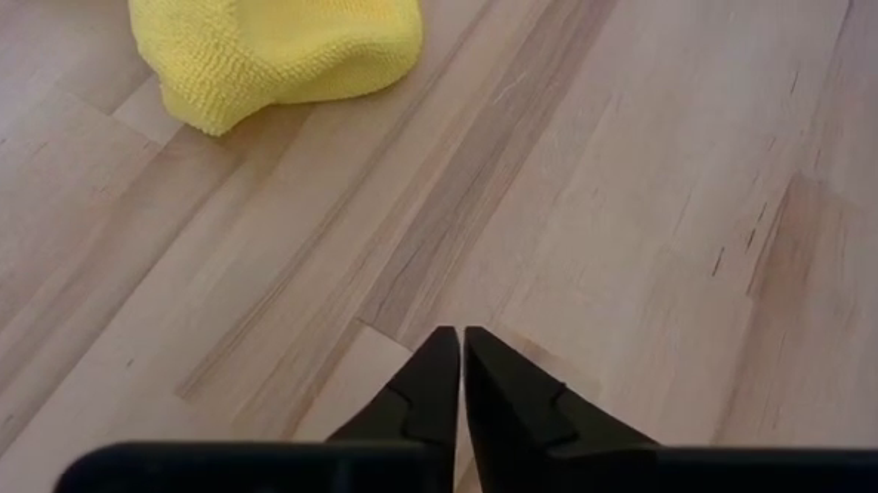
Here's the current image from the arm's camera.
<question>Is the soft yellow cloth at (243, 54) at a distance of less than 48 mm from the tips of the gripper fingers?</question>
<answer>No.</answer>
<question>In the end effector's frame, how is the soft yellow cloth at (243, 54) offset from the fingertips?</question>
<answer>Left 63 mm, up 68 mm, forward 57 mm.</answer>
